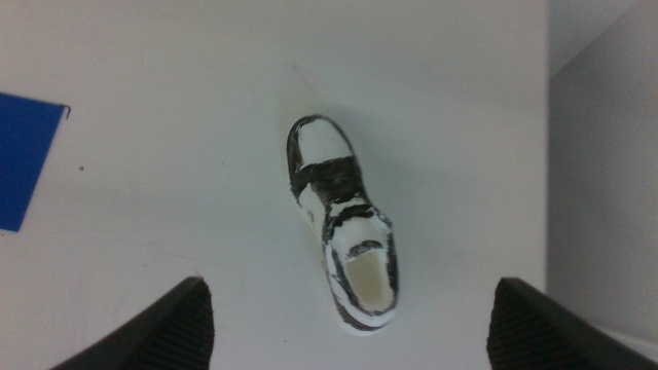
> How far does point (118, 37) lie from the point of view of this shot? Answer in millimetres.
391 millimeters.
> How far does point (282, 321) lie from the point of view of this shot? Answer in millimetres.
338 millimeters.
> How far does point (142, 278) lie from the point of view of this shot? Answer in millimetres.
336 millimeters.
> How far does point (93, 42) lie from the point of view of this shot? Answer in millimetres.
387 millimeters.
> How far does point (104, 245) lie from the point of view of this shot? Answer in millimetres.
340 millimeters.
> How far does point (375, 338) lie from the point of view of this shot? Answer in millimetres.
342 millimeters.
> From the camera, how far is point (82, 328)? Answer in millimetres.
322 millimeters.
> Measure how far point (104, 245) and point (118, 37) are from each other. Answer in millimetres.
176 millimeters.
